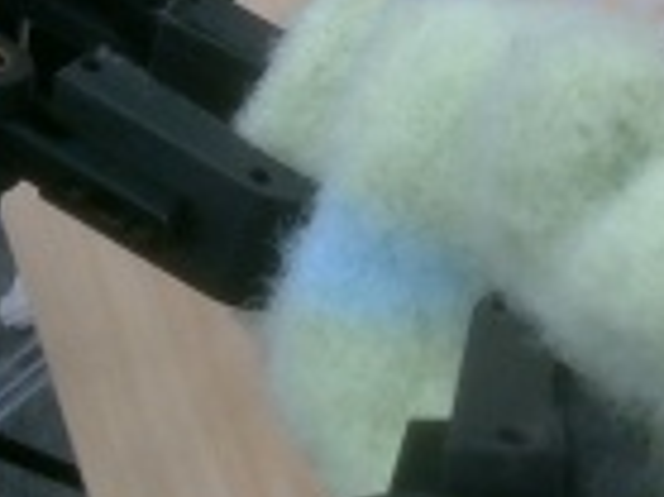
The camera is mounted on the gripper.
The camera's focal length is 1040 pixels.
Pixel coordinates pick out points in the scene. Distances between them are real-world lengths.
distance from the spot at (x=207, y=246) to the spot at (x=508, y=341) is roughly 7.7 centimeters
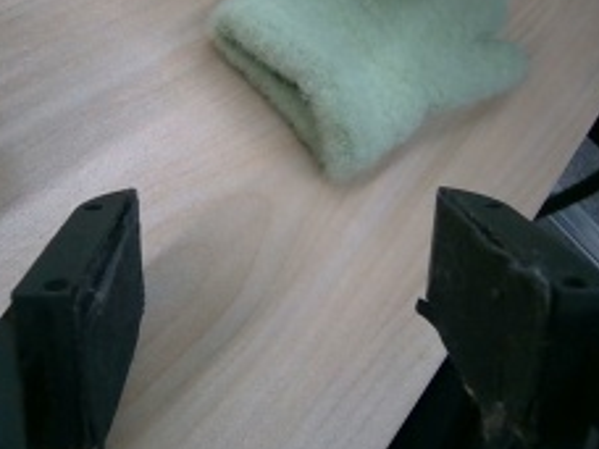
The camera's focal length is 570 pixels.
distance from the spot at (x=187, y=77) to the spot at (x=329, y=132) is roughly 4.1 centimeters
